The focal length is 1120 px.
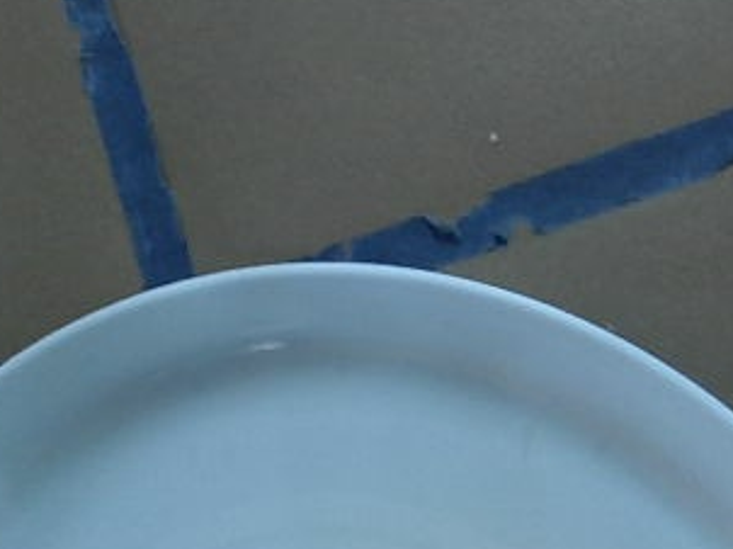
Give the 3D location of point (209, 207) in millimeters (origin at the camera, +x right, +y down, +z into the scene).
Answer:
(-28, -12, 201)

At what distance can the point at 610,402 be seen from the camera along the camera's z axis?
170 millimetres

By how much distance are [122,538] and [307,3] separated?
0.329 feet

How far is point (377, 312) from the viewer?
17.6 centimetres

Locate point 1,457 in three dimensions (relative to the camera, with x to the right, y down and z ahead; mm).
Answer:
(-62, 31, 189)

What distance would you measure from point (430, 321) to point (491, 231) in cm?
2.4

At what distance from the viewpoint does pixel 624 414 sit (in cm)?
17.0

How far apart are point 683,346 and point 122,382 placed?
92mm

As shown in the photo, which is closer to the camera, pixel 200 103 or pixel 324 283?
pixel 324 283

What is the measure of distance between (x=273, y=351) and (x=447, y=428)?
31 mm

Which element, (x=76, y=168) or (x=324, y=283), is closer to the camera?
(x=324, y=283)

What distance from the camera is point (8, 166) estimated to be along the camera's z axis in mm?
209

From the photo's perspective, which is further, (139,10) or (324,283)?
(139,10)

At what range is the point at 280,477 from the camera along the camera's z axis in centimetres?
18.7

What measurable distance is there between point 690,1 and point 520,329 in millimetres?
67

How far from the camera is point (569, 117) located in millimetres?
192

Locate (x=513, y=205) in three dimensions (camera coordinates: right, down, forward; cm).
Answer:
(2.5, -1.2, 19.1)

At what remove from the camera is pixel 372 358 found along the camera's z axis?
18.2 cm

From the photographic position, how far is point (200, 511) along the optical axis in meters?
0.188

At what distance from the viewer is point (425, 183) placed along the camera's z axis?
0.638 ft
